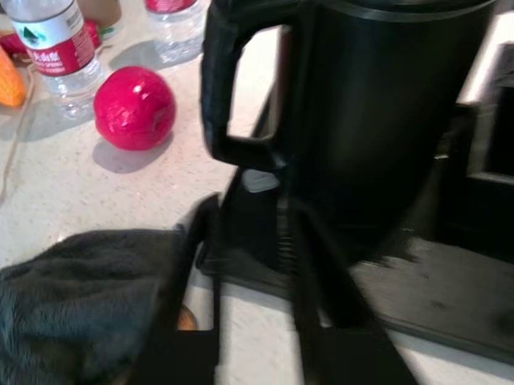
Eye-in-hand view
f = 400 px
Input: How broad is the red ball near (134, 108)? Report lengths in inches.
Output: 3.0 inches
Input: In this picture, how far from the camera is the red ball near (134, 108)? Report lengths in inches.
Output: 14.2 inches
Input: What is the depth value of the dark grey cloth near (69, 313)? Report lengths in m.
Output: 0.282 metres
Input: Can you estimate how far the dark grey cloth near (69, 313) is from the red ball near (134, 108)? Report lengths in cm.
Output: 18.8 centimetres
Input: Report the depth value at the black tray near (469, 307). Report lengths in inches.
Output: 11.6 inches
